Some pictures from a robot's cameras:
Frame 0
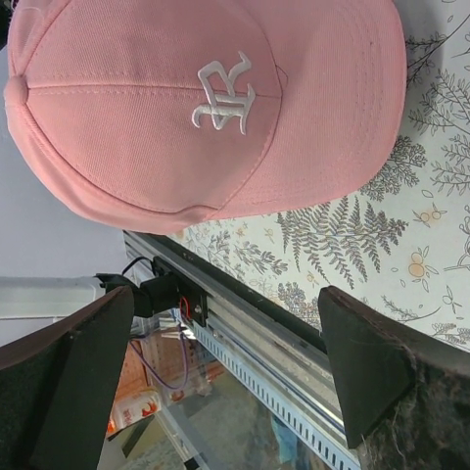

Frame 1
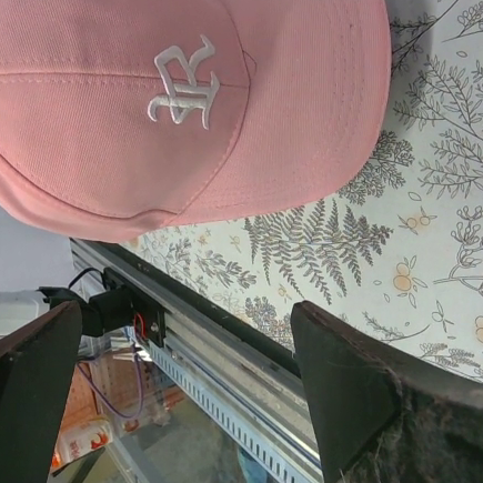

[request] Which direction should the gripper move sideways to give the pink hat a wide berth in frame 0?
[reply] right
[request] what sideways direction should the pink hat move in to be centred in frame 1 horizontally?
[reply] right
